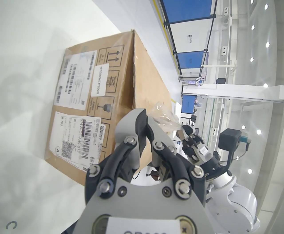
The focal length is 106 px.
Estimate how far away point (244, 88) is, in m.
4.686
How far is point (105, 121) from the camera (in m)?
0.146
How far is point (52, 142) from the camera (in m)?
0.189
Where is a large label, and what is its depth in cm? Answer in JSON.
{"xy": [75, 77], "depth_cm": 18.3}
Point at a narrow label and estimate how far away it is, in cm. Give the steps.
Position in the image: (101, 79)
Endpoints: (97, 96), (102, 64)
Apparent span = √((102 − 97)² + (96 − 64)²) = 32 px
Real span ≈ 5.0 cm
Depth = focal length × real span ÷ apparent span = 106 × 5.0 ÷ 32 = 16.6 cm
